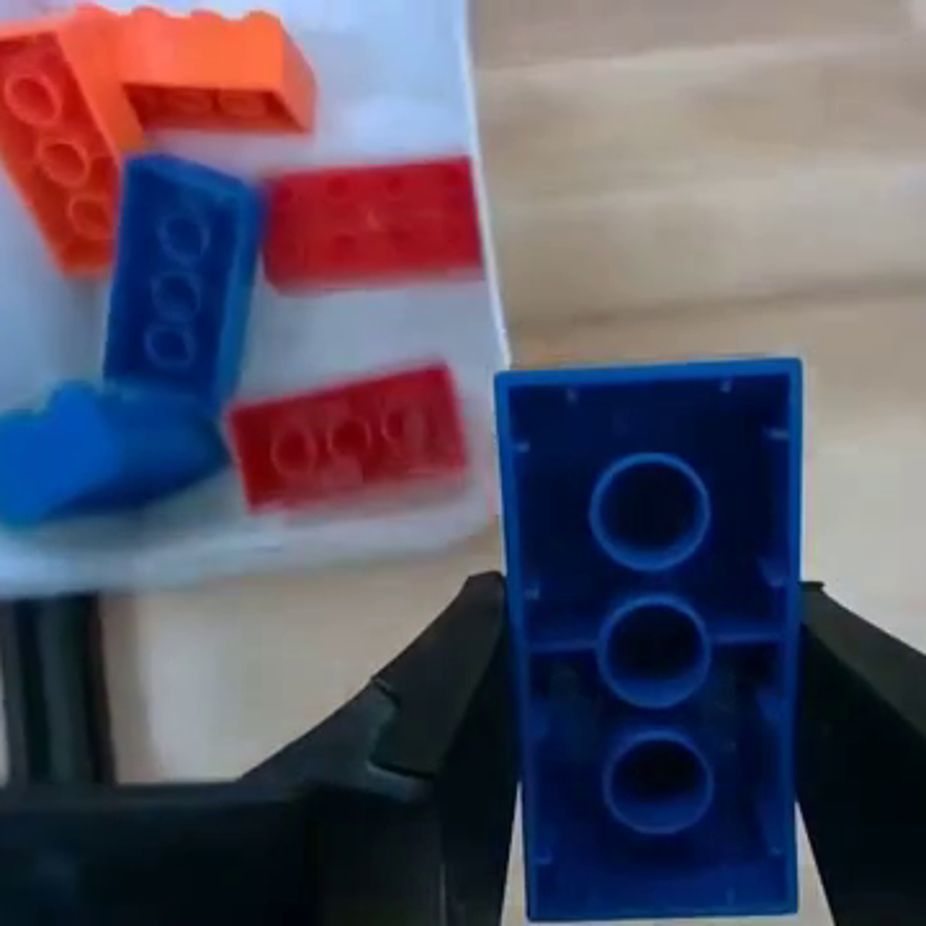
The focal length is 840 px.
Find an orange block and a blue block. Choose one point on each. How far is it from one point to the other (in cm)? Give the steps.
Orange block: at (37, 73), depth ≈ 20.9 cm
Blue block: at (649, 448), depth ≈ 9.3 cm
Offset in the image plane ≈ 17.5 cm
Depth offset = 20.9 − 9.3 = 11.6 cm
Straight-line distance = √(offset in the image plane² + depth offset²) = √(17.5² + 11.6²) = 21.0 cm
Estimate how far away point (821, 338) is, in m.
0.27
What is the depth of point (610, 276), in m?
0.27
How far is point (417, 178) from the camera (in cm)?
24.1
